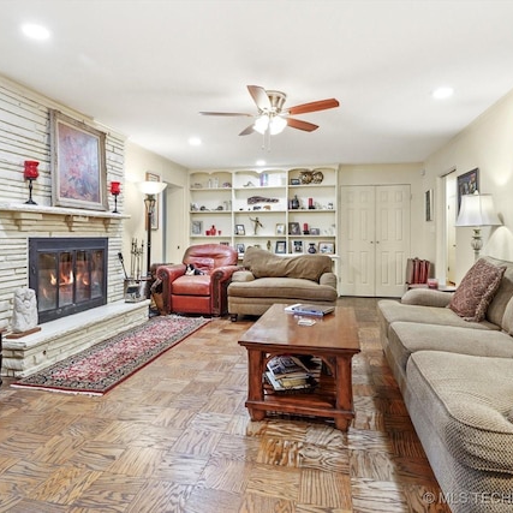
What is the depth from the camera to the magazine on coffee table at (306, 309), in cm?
300.8
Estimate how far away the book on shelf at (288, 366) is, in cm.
246.5
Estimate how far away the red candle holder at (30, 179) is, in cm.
324.2
